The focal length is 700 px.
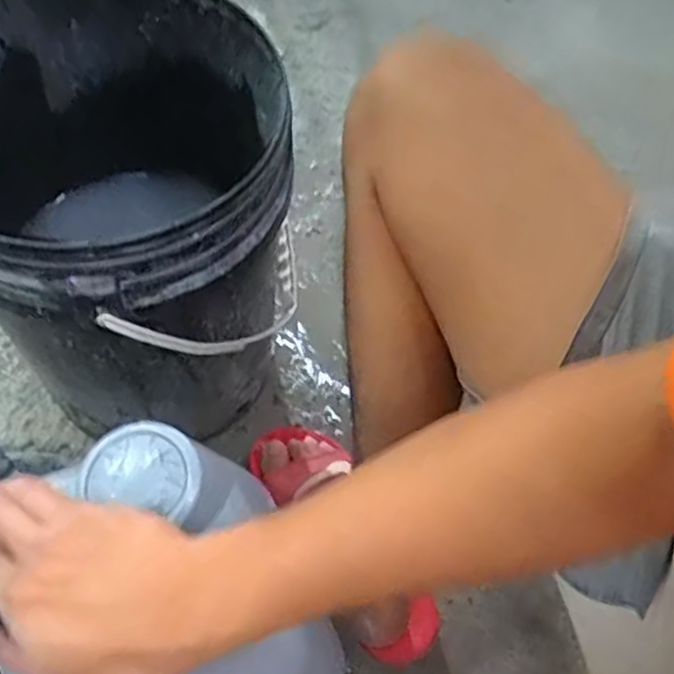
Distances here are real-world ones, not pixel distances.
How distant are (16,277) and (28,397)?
1.128 feet

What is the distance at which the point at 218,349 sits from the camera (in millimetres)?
579

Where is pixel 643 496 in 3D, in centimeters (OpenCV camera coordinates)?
(12.3, 6.4, 27.9)

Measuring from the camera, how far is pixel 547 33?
151.4cm

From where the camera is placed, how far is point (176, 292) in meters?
0.508

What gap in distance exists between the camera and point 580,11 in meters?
1.449

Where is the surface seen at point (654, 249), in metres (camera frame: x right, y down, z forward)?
(0.190, -0.052, 0.429)

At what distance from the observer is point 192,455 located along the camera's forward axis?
0.406 m

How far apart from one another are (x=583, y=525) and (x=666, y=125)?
91.8cm

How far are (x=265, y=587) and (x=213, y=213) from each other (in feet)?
0.863

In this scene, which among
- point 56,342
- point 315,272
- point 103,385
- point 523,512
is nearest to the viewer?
point 523,512

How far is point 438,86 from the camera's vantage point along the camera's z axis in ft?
1.453

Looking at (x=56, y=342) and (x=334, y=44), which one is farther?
(x=334, y=44)

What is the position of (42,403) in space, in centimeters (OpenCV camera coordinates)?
(-33.1, 7.5, 77.3)

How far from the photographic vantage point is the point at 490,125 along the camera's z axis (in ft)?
1.458

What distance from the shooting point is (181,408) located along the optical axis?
0.681m

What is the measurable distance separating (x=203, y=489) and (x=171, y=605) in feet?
0.345

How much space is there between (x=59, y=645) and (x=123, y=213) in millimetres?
502

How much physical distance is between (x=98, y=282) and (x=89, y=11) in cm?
28.8

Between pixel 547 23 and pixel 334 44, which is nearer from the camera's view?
pixel 334 44

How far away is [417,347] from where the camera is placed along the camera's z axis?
511 millimetres

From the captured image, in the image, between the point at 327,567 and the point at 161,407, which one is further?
the point at 161,407

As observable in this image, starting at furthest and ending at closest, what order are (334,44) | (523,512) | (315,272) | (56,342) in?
(334,44), (315,272), (56,342), (523,512)
